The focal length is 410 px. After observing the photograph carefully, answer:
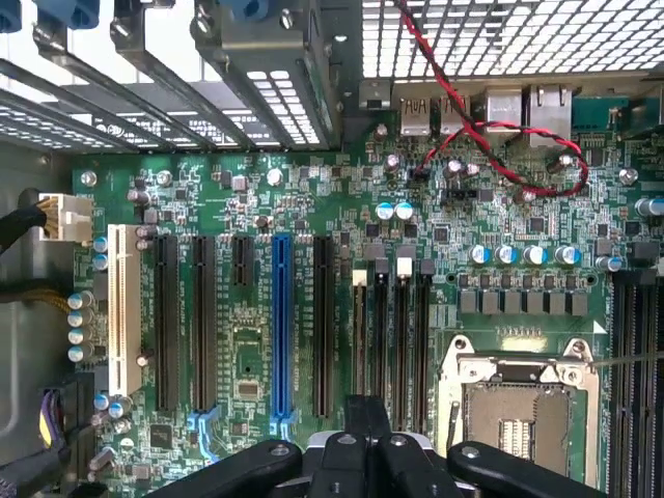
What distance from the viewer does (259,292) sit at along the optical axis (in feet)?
0.69

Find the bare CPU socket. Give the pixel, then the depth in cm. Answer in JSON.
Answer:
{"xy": [519, 405], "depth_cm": 19.9}

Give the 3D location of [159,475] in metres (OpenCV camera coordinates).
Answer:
(-0.092, 0.119, 0.217)

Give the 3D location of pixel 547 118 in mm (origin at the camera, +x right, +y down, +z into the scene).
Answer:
(90, -56, 168)

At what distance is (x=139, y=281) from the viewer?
213 millimetres

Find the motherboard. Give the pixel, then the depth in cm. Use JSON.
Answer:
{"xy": [310, 270], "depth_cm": 20.8}

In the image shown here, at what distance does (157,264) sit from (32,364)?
0.08m

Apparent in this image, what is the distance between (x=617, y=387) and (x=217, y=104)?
0.22m

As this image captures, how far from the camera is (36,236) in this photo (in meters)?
0.20

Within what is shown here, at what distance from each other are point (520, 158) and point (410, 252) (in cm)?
7.0

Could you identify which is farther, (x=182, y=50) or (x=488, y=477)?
(x=182, y=50)

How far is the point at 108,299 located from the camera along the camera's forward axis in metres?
0.20

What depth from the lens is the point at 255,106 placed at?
0.454ft

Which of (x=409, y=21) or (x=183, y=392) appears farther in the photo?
(x=183, y=392)

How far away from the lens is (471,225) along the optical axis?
0.659 feet

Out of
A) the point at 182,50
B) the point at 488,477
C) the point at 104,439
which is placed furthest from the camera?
the point at 104,439

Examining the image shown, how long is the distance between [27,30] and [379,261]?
0.469ft

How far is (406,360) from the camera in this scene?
202 millimetres

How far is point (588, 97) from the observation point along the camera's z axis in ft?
0.59
